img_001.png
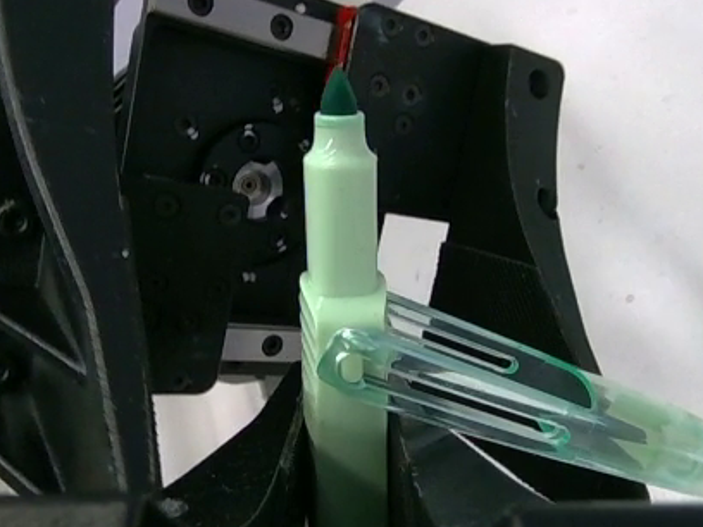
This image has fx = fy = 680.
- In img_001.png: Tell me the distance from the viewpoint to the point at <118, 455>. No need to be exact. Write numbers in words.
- ninety-nine millimetres
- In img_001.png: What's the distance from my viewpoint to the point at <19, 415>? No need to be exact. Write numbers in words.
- one hundred twenty-four millimetres
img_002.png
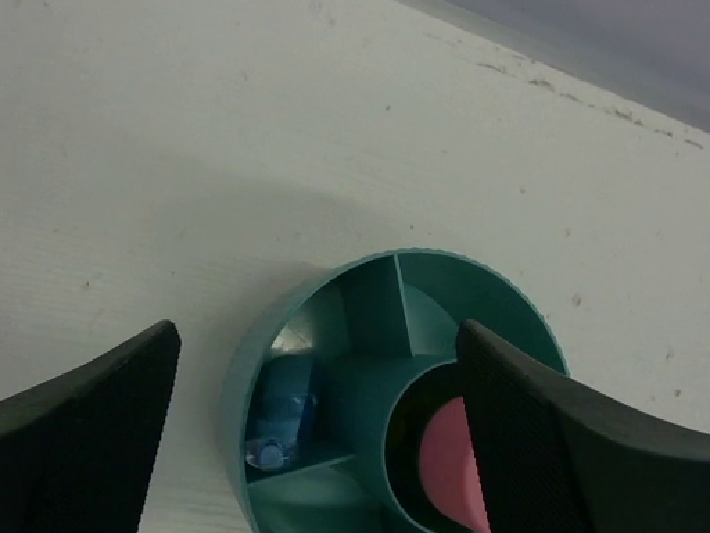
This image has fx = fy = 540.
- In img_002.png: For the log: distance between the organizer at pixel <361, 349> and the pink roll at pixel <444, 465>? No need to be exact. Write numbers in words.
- one hundred ten millimetres
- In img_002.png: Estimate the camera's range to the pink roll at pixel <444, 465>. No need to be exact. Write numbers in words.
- one hundred sixty-seven millimetres
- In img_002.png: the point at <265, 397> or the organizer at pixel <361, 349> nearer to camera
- the point at <265, 397>
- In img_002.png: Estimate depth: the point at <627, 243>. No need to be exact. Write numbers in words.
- three hundred ninety millimetres
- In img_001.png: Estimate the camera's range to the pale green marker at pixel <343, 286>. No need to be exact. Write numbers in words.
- one hundred millimetres
